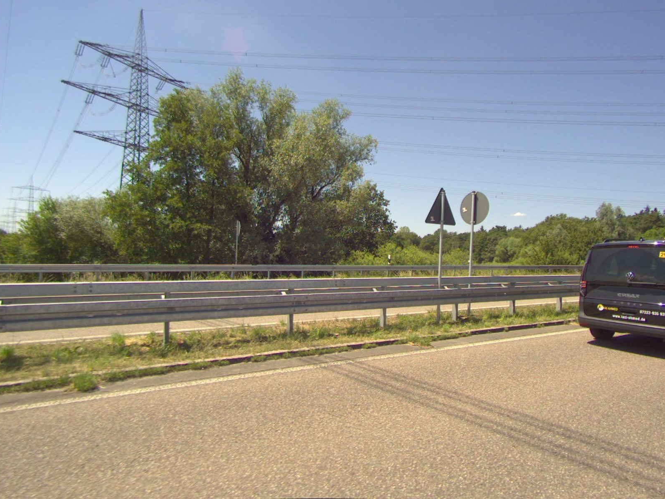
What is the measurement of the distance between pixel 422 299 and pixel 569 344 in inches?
100

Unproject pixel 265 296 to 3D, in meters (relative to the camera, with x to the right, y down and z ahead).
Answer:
(-1.04, 0.71, 6.34)

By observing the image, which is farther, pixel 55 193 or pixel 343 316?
pixel 55 193

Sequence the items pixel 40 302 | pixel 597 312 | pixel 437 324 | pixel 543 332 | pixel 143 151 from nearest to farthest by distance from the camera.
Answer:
pixel 597 312
pixel 40 302
pixel 543 332
pixel 437 324
pixel 143 151

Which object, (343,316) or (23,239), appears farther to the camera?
(23,239)

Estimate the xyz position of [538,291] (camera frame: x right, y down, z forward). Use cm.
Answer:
(309, 61, 622)

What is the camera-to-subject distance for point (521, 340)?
23.4 ft

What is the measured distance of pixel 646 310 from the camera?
17.6 feet

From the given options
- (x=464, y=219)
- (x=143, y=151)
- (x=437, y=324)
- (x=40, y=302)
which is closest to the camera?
(x=40, y=302)

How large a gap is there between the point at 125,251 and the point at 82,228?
5667 millimetres

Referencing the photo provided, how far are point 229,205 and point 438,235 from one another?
22.1 metres

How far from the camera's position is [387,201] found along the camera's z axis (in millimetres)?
57354

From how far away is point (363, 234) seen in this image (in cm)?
5794

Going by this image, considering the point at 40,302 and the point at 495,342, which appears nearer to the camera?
the point at 40,302

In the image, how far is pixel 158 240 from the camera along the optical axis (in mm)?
25949

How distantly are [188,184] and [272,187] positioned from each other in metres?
5.85

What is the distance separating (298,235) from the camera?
3002 cm

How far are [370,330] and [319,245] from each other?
25829mm

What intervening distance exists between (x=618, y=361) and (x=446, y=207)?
4087mm

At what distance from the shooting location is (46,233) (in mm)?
31733

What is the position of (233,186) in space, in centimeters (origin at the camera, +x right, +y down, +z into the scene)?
(-651, -400, 2686)

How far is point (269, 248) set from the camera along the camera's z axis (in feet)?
102

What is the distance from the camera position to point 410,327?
7.76 m
